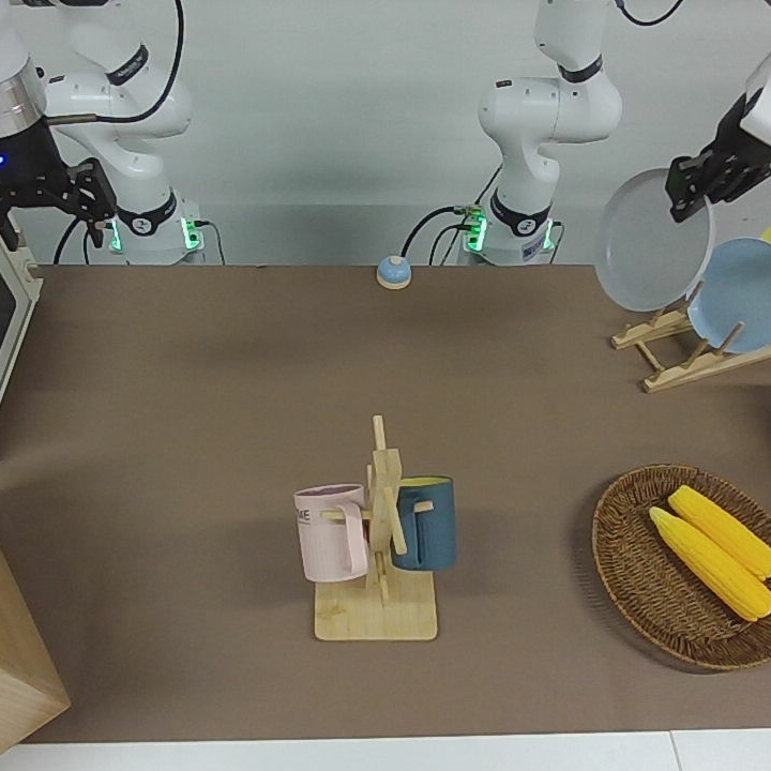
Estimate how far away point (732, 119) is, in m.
0.708
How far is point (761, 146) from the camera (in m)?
0.696
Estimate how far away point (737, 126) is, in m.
0.704
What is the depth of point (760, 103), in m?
0.639
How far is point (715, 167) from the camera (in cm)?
74.9
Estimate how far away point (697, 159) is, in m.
0.748
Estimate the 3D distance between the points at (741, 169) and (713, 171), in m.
0.031
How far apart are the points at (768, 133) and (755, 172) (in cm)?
16.5
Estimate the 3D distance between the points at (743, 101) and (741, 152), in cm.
5.2
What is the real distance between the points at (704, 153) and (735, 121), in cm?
4.7
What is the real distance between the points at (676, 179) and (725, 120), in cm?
7.7
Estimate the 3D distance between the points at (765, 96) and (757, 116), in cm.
2.3
